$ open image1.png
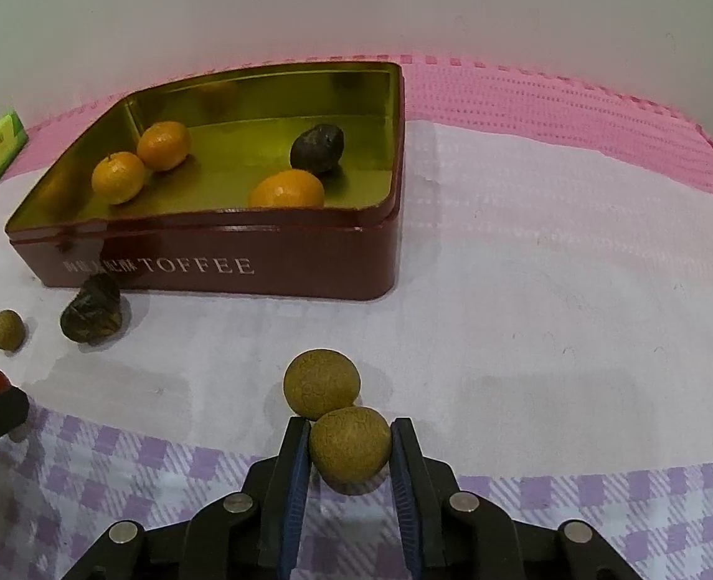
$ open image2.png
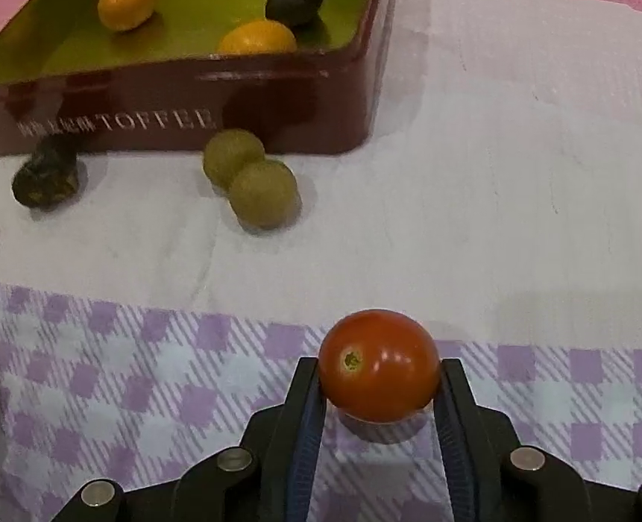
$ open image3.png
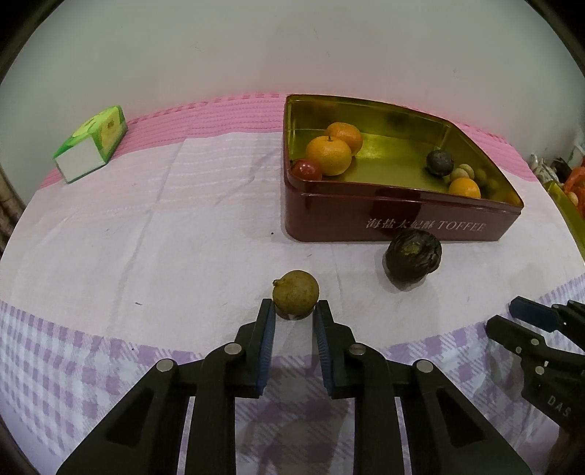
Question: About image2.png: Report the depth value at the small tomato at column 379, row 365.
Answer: I'd estimate 10.1 centimeters.

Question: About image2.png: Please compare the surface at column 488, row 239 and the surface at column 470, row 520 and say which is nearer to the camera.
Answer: The surface at column 470, row 520 is nearer the lens.

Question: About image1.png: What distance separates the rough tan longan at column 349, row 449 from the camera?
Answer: The rough tan longan at column 349, row 449 sits about 10.3 centimeters away.

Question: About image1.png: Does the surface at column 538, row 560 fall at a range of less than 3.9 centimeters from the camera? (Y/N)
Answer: N

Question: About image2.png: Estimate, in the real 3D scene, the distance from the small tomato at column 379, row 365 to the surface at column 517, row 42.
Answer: It's about 20.6 centimeters.

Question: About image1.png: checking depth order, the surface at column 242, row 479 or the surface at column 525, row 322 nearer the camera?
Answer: The surface at column 242, row 479, I think.

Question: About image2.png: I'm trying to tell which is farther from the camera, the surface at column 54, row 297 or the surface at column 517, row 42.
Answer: The surface at column 517, row 42, it's more distant.

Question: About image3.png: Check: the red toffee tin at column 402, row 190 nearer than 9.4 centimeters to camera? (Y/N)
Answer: N

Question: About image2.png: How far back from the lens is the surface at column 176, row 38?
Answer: I'd say 25.1 centimeters.

